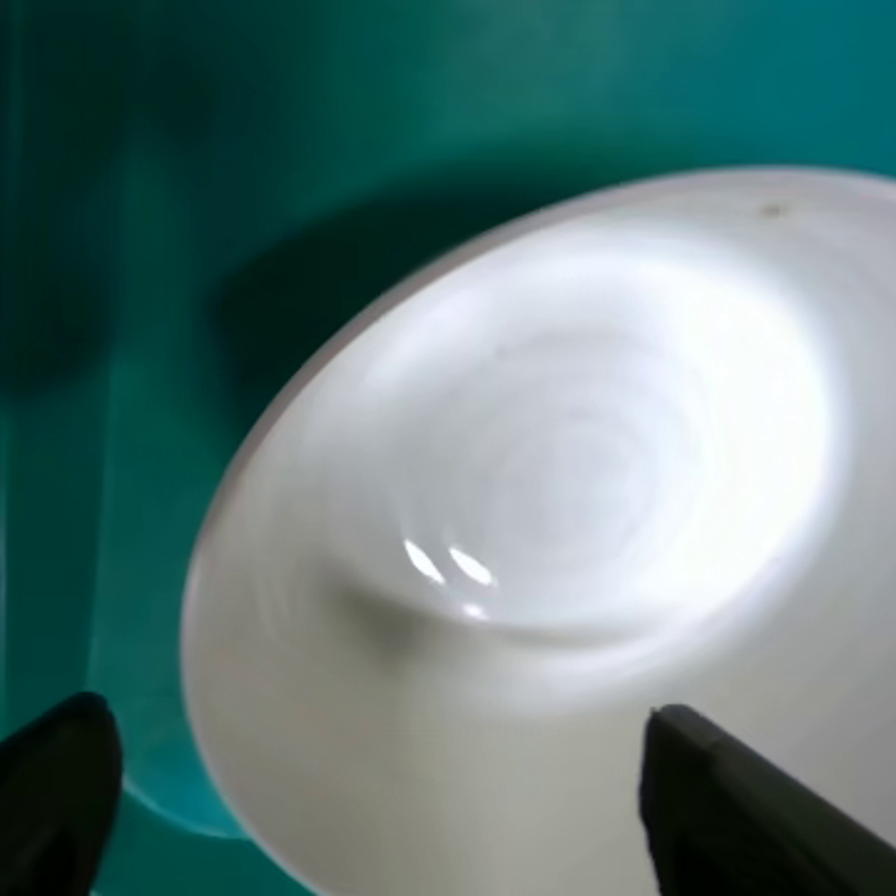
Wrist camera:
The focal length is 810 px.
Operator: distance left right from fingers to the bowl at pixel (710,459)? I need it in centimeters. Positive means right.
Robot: 5.7
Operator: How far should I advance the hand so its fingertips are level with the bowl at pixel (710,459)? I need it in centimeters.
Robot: 5.3
